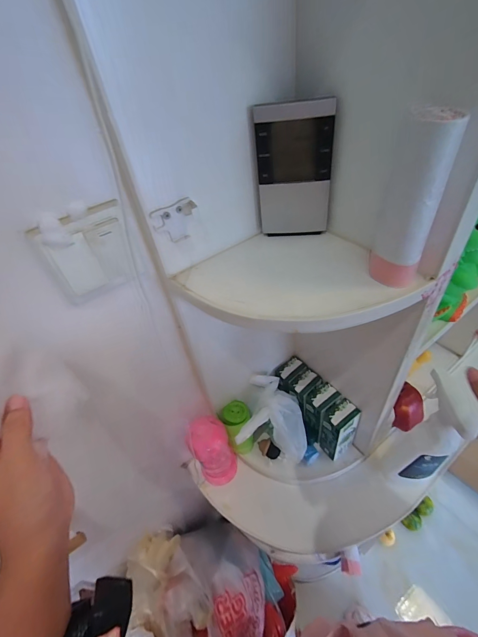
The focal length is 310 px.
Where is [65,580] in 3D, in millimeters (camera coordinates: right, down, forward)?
(-129, 194, 238)

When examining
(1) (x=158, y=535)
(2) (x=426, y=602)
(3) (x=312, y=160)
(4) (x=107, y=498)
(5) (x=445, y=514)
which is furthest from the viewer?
(5) (x=445, y=514)

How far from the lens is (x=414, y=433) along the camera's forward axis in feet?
1.614

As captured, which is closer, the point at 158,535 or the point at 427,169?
the point at 427,169

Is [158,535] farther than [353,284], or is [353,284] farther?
[158,535]

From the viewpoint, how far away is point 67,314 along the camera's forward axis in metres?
0.324

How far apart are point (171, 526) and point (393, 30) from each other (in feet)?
3.112

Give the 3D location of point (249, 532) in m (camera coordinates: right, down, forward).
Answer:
(0.019, 0.389, 0.578)

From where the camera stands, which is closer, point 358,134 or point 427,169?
point 427,169

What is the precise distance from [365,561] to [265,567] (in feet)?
1.513

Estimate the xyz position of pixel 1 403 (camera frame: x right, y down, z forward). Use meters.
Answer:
(-0.172, 0.061, 0.227)

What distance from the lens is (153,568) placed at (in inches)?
26.85

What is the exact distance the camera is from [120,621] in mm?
252

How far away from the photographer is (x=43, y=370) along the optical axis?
0.904ft

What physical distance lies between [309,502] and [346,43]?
671mm

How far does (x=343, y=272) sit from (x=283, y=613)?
1.005 m

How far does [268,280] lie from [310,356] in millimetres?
297

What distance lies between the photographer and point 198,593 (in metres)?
0.681

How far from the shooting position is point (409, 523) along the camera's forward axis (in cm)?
118.8

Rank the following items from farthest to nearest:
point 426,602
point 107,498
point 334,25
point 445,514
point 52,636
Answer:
point 445,514 → point 426,602 → point 107,498 → point 334,25 → point 52,636

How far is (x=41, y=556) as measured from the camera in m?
0.212

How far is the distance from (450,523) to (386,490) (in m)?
0.919

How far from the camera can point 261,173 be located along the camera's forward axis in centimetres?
33.7
